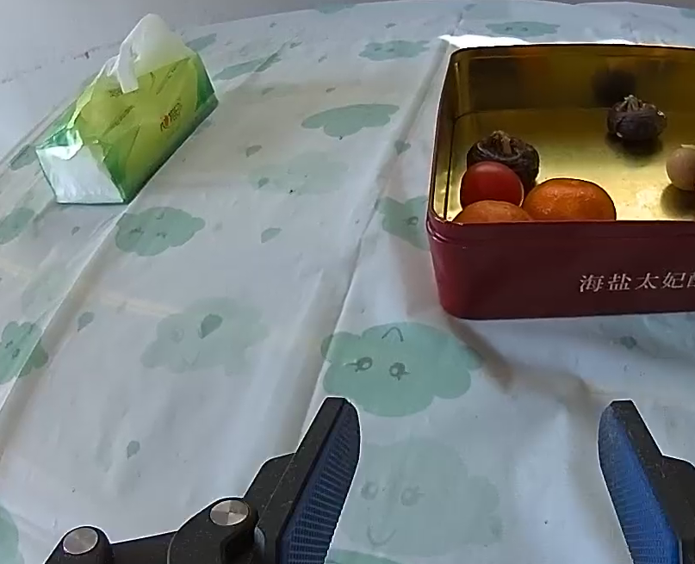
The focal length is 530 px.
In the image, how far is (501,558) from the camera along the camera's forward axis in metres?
0.15

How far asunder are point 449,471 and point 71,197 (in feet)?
1.16

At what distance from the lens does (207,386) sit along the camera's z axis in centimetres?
22.9

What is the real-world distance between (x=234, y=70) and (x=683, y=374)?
47.4 cm

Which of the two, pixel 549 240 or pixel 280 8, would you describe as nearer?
pixel 549 240

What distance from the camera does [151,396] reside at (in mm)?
233

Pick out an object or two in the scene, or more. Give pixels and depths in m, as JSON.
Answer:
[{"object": "table", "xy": [214, 361], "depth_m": 0.238}, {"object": "green tissue box", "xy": [128, 118], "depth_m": 0.354}]

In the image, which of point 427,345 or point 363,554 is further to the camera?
point 427,345

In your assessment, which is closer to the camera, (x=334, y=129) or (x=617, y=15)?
(x=334, y=129)

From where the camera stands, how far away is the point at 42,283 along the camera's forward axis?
32.1 cm

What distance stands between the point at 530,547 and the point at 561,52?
0.922 feet

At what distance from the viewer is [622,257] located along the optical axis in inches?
7.07

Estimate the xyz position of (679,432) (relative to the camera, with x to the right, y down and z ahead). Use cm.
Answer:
(11.7, 5.7, 15.9)

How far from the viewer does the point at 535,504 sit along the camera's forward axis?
6.26 inches

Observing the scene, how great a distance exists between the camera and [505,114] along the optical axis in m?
0.33

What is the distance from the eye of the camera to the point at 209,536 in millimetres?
75

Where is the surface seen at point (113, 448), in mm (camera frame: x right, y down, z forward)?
(-110, 73, 218)

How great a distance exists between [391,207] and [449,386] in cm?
11.7
